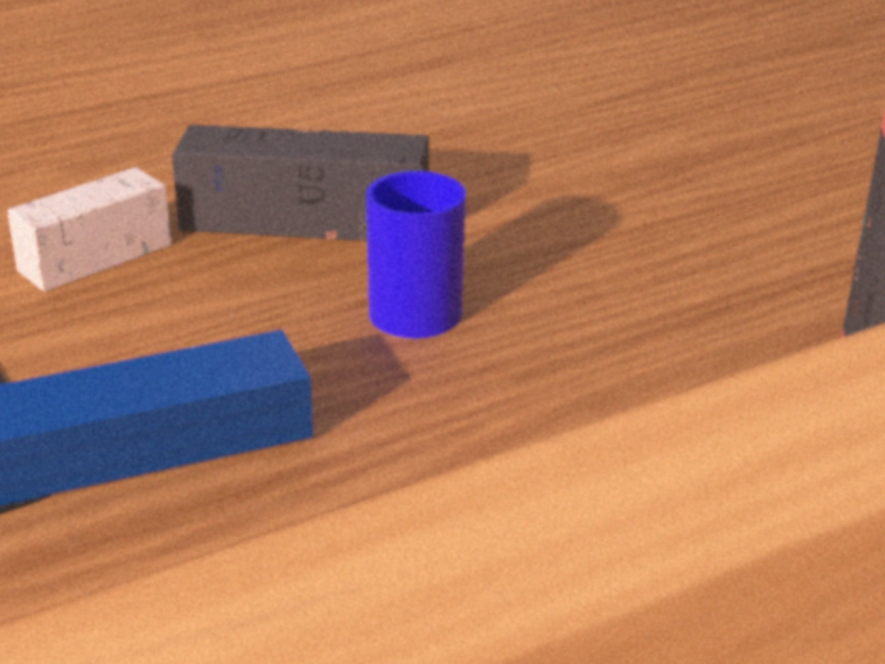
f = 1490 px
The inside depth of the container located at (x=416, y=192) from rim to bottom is 2 inches.
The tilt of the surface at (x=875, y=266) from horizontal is 90°.
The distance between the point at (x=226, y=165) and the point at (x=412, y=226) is 4 inches.
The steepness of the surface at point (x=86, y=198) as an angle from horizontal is 0°.
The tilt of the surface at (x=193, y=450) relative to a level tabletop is 90°.
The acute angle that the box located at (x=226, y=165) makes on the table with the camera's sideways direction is 6°.
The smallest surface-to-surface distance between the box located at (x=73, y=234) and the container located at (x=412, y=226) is 4 inches.
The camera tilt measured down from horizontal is 32°.
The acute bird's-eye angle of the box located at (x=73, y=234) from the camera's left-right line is 42°.
